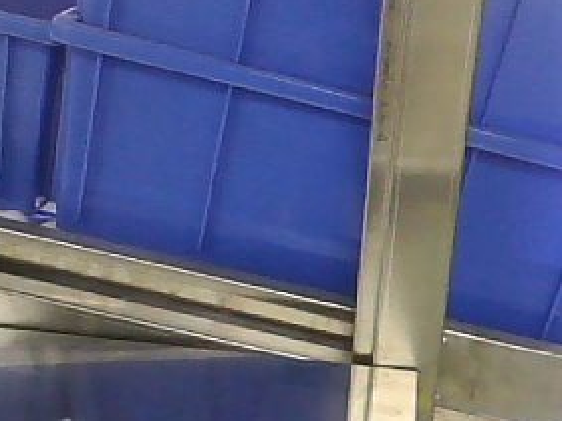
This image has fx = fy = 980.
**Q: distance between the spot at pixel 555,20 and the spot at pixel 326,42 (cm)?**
approximately 17 centimeters

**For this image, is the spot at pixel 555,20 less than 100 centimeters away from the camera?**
yep

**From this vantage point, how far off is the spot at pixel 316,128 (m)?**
approximately 0.77 meters

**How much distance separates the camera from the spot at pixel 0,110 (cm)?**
approximately 85 centimeters

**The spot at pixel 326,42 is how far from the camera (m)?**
approximately 0.76 meters

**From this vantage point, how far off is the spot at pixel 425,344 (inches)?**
approximately 28 inches

